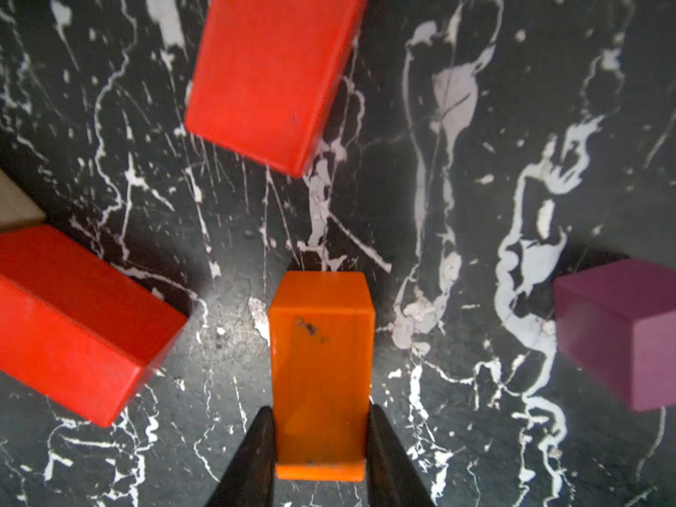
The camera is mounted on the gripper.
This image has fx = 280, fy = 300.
(1) Where in the image do you see a small orange block, and how far from the camera (in m)?
Solution: (320, 352), 0.08 m
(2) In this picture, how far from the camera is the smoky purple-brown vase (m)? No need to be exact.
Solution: Can't see any smoky purple-brown vase
(3) Please tell me the depth of the purple cube as seen from the camera. (Unit: m) No need to be exact.
Solution: Approximately 0.08 m
